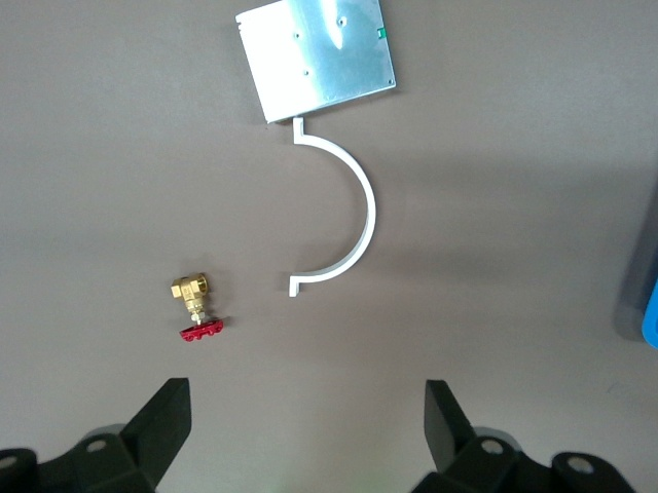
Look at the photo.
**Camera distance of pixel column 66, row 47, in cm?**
around 41.2 centimeters

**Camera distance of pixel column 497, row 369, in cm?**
around 51.1 centimeters

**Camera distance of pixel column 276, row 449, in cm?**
around 56.2 centimeters

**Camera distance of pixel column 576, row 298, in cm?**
around 47.8 centimeters

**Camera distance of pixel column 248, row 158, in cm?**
around 44.1 centimeters

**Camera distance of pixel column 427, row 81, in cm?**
around 41.1 centimeters

